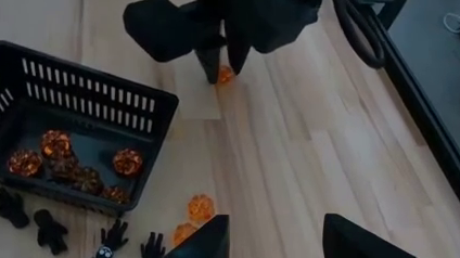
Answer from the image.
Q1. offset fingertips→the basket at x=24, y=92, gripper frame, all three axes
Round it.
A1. My fingers reach the basket at x=24, y=92 once I move 20 cm to the left, 1 cm up and 22 cm forward.

